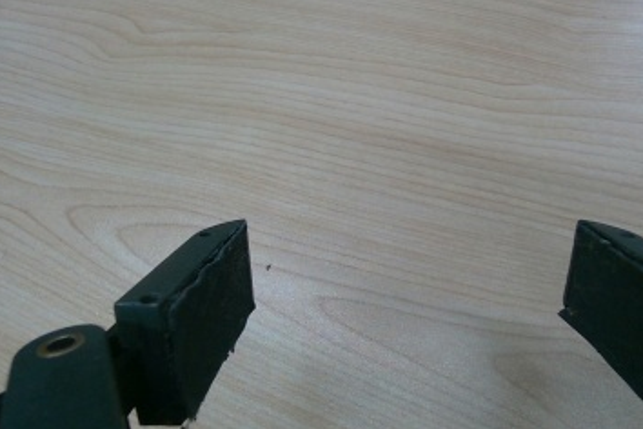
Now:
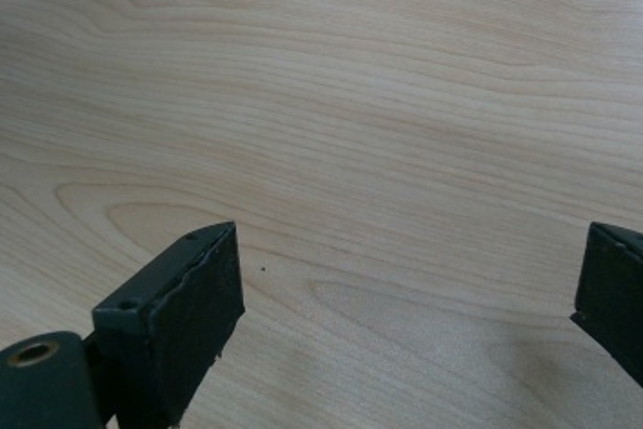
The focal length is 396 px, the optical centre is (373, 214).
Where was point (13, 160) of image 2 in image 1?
[25, 184]
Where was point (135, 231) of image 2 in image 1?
[146, 251]
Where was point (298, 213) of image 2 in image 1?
[306, 231]
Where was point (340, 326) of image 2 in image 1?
[349, 341]
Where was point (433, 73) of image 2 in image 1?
[431, 93]
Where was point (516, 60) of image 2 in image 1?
[511, 80]
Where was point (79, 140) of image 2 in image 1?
[89, 163]
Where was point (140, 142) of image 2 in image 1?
[149, 164]
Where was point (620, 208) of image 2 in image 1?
[615, 221]
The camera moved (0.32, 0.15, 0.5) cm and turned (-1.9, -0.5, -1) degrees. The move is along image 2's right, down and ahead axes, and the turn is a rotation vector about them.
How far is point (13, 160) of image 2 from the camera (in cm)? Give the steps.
Same point in image 1: (25, 184)
Lens distortion: small
Corrected for the turn = (25, 184) rotated by (1.9, 0.5, 1) degrees = (31, 165)
Shift in x = 31 - 13 = 18 px
Pixels from centre = 31 - 373 = -342 px
Depth = (focal length * move right - pixels from centre * move ahead) / shift = (396 * 0.32 - (-342) * 0.5) / 18 = (126.72 - (-171)) / 18 = 297.72 / 18 = 16.5 cm
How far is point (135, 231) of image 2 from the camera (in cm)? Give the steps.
Same point in image 1: (146, 251)
Lens distortion: small
Corrected for the turn = (146, 251) rotated by (1.9, 0.5, 1) degrees = (151, 234)
Shift in x = 151 - 135 = 16 px
Pixels from centre = 151 - 373 = -222 px
Depth = (focal length * move right - pixels from centre * move ahead) / shift = (396 * 0.32 - (-222) * 0.5) / 16 = (126.72 - (-111)) / 16 = 237.72 / 16 = 14.9 cm
